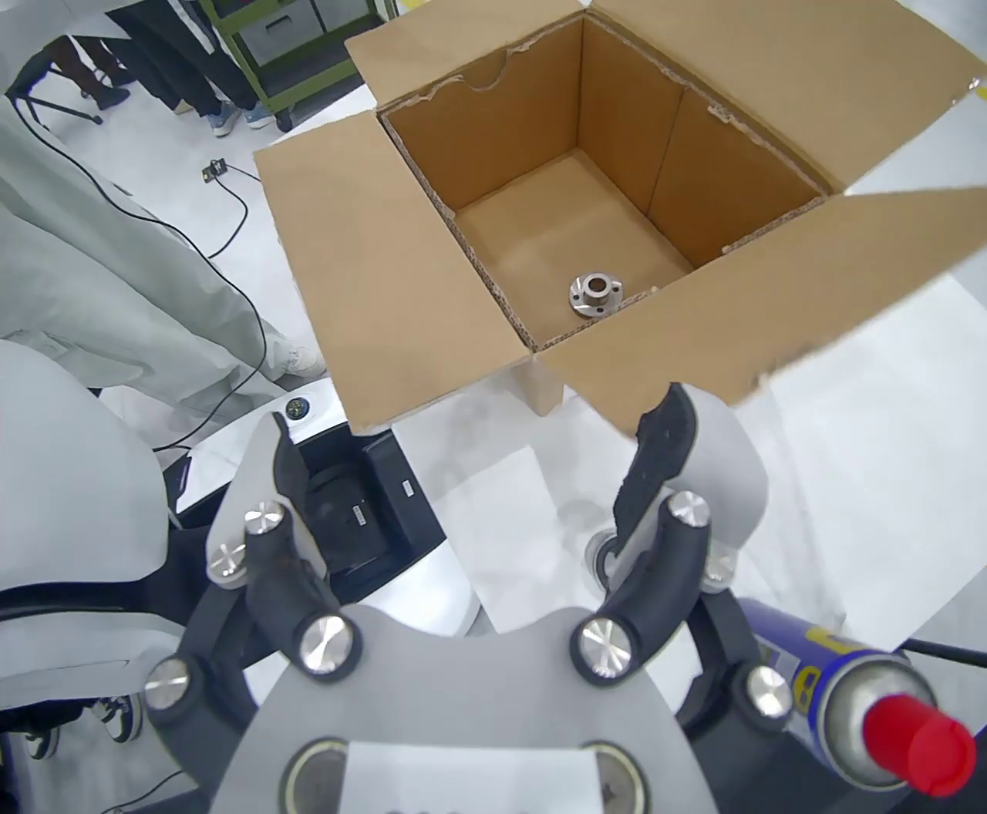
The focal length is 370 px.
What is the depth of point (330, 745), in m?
0.045
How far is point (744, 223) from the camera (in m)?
0.293
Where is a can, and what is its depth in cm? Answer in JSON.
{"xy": [850, 694], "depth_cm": 14.9}
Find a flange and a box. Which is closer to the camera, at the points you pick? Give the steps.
Flange: pixel (593, 294), depth ≈ 37.6 cm
Box: pixel (401, 254), depth ≈ 26.6 cm
Compare the depths: 26.6 < 37.6
Closer to the camera: box
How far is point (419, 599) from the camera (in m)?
0.610
